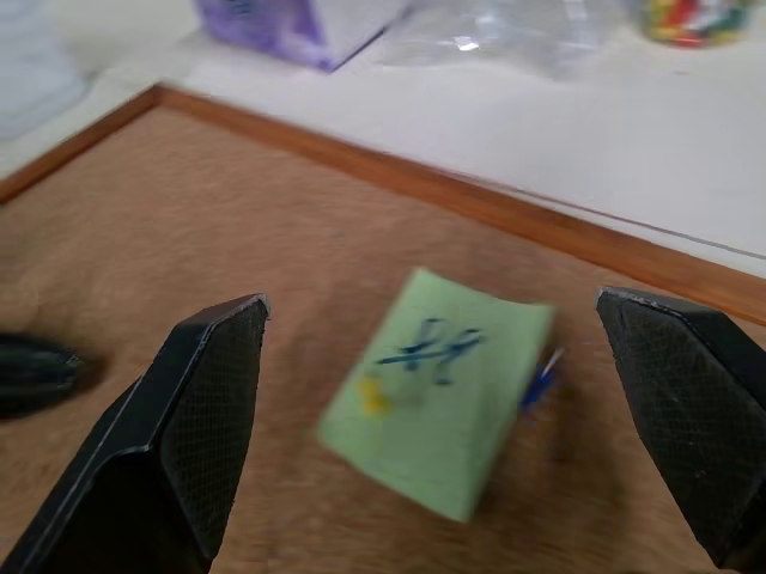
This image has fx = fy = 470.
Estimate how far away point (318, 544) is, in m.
0.125
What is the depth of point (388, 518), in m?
0.127
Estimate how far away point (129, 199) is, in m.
0.232
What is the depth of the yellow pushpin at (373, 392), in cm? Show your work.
Real span ≈ 1.2 cm
Endpoints: (371, 377), (377, 413)
Span in the image = sqrt((377 - 371)^2 + (413 - 377)^2) = 36 px
Distance from the camera = focal length * real span / span in the image = 470 * 1.2 / 36 = 15.7 cm
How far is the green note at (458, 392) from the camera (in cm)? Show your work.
Real span ≈ 5.2 cm
Endpoints: (365, 350), (513, 418)
Span in the image = sqrt((513 - 365)^2 + (418 - 350)^2) = 163 px
Distance from the camera = focal length * real span / span in the image = 470 * 5.2 / 163 = 15.0 cm
